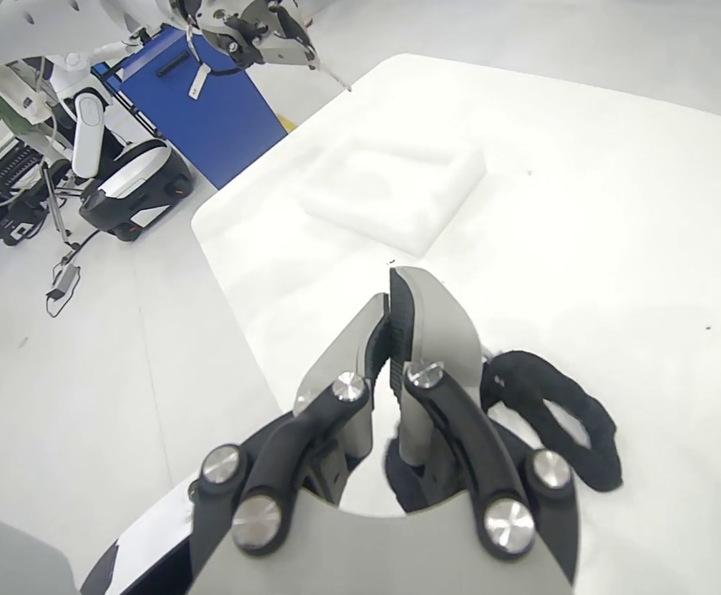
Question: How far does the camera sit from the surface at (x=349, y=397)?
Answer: 8.4 centimeters from the camera.

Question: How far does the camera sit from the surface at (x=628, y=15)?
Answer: 148.1 centimeters from the camera.

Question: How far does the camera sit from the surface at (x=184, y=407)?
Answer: 151.5 centimeters from the camera.

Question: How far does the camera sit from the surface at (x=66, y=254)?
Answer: 311.6 centimeters from the camera.

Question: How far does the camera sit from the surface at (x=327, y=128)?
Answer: 67.9 centimeters from the camera.

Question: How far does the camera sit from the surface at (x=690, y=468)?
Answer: 21.5 centimeters from the camera.

